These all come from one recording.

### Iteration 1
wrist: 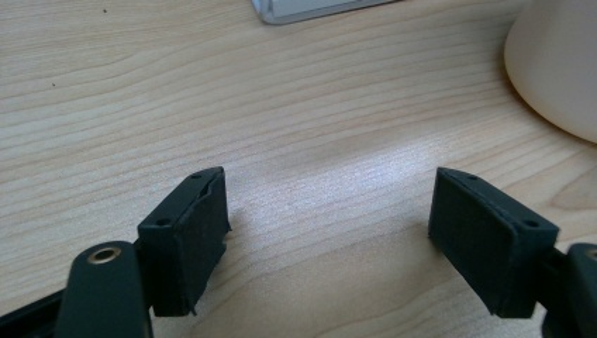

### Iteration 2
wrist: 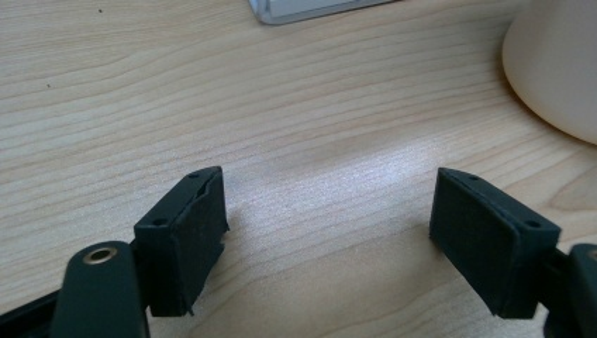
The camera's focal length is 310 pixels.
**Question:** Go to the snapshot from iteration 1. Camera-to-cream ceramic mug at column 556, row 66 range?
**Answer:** Approximately 4.5 inches

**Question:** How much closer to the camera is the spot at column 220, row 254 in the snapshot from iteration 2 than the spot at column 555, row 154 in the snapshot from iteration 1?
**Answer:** 0.9 inches

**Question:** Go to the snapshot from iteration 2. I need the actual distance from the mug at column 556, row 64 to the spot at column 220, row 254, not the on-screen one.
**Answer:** Approximately 5.5 inches

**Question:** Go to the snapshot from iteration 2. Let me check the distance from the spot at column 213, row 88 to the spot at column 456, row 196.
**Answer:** Approximately 4.2 inches

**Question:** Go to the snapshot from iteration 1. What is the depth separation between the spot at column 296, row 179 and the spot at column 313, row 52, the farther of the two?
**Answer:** Approximately 1.3 inches

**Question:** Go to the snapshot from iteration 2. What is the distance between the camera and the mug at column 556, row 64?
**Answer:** Approximately 4.4 inches

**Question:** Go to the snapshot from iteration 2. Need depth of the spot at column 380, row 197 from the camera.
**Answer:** Approximately 4.4 inches

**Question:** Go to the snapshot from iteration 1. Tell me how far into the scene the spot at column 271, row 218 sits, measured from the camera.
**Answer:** Approximately 4.3 inches

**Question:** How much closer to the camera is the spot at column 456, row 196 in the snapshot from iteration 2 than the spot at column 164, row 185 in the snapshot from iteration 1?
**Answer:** 1.4 inches

